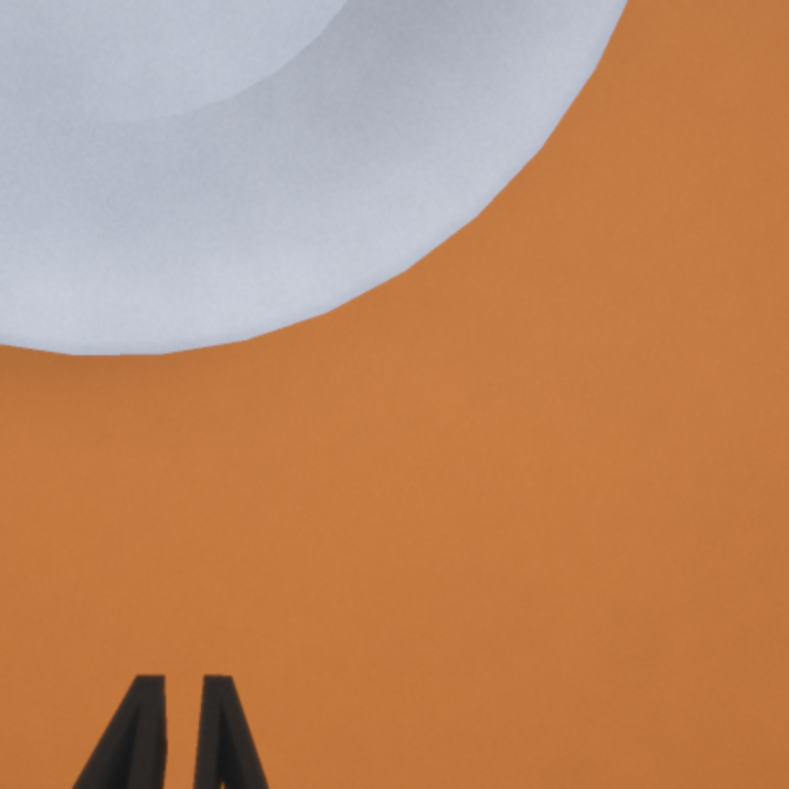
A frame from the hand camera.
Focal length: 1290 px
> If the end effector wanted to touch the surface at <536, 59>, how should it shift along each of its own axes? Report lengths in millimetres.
Right 55 millimeters, then up 49 millimeters, then forward 114 millimeters.
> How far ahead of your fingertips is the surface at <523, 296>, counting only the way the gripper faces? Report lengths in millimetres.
Around 133 millimeters.
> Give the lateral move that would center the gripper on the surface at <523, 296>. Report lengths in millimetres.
Right 60 millimeters.
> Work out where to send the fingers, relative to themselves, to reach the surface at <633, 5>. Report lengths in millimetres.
Right 76 millimeters, then up 55 millimeters, then forward 133 millimeters.
